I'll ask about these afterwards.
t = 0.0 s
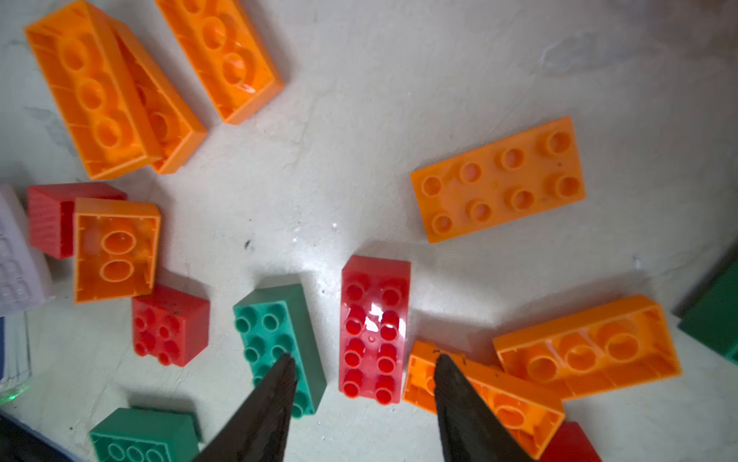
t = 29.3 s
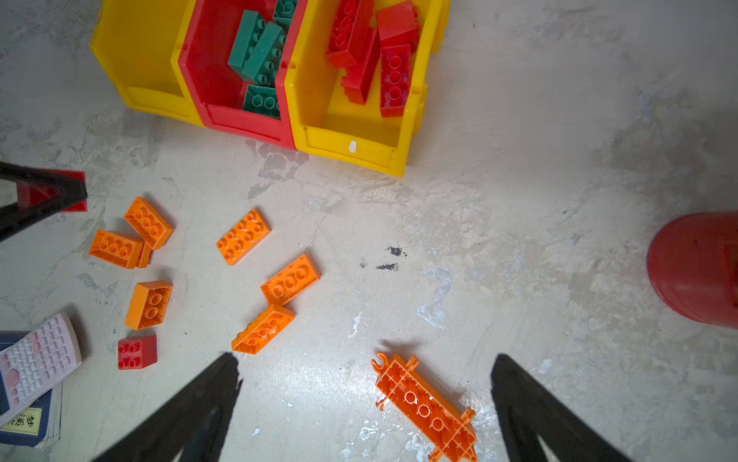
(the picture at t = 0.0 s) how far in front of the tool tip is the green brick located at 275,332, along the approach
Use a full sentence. Along where the gripper points, the separation between its tips and the green brick located at 275,332 is 0.037m.
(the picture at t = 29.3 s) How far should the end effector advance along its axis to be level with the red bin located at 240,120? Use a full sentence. The along-axis distance from the fingertips to the red bin located at 240,120 works out to 0.246m.
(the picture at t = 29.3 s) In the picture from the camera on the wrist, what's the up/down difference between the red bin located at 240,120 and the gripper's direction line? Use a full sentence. The gripper-frame vertical offset from the gripper line to the red bin located at 240,120 comes out to 0.058m up.
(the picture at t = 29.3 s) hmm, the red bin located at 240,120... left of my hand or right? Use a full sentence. To bring the tool in line with the red bin located at 240,120, nudge it left.
